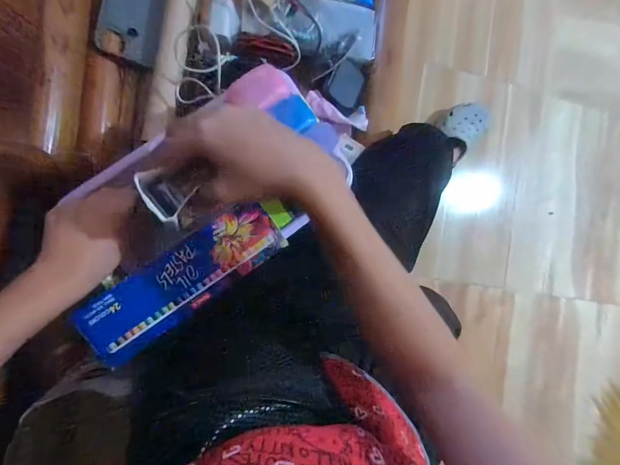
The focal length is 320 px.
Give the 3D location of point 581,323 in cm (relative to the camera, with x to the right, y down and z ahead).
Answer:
(84.1, 28.1, 100.9)

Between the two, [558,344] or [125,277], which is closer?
[125,277]

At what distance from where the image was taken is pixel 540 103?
99.5 cm

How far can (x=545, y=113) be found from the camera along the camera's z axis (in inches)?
40.23

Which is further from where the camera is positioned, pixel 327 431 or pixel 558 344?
pixel 558 344

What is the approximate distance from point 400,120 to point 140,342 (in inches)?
34.81

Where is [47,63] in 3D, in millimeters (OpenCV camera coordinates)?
(-291, -187, 361)

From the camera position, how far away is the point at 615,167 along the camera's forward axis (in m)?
1.055

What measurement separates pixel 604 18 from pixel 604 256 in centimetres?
72.6

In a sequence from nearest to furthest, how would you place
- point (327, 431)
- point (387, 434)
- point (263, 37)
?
1. point (327, 431)
2. point (387, 434)
3. point (263, 37)

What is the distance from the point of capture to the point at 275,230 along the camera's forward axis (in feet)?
1.145

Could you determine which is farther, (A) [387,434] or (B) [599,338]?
(B) [599,338]

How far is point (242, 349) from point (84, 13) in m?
0.444

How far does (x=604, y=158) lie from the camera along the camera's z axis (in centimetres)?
107.5

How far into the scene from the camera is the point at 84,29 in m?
0.400

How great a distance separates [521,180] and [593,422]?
2.428 ft

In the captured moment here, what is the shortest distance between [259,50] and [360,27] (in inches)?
5.76

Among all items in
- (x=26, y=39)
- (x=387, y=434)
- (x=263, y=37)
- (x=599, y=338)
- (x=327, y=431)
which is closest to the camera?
(x=327, y=431)

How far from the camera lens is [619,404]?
98.9cm

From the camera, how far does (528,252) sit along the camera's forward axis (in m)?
0.953

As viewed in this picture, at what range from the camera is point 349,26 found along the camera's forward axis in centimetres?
45.7

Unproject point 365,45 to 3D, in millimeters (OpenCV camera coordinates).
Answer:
(79, -268, 467)

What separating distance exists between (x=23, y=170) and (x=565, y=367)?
1322 millimetres
